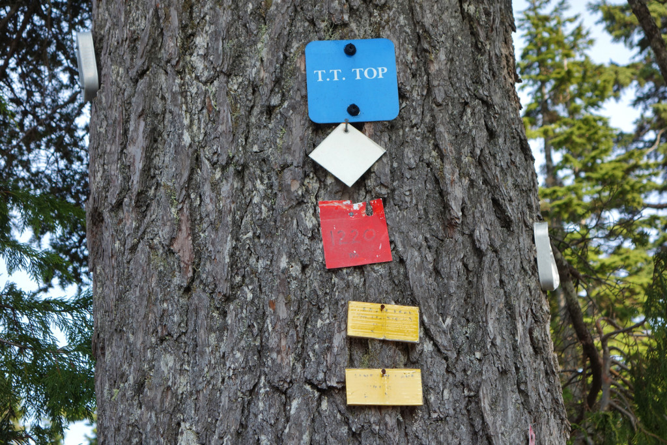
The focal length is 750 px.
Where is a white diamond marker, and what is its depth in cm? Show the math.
Location: (346, 154)
Edges: (308, 155), (384, 153)
Size in the image = sqrt((384 - 308)^2 + (155 - 153)^2) = 76 px
Actual size ≈ 9.2 cm
Depth = focal length * actual size / size in the image = 750 * 9.2 / 76 = 90.8 cm
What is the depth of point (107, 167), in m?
0.95
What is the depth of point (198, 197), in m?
0.90
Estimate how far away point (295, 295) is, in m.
0.87
